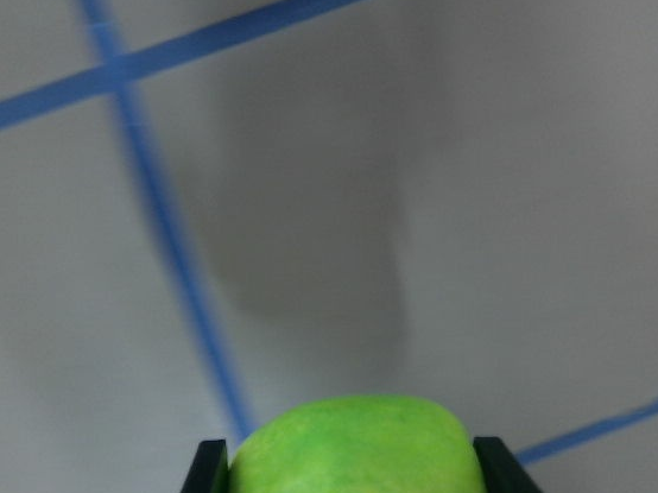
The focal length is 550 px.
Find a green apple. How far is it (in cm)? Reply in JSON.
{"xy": [359, 471], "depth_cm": 13.4}
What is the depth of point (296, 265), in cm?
23.9
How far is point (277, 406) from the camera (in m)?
0.256
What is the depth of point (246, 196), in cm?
22.8
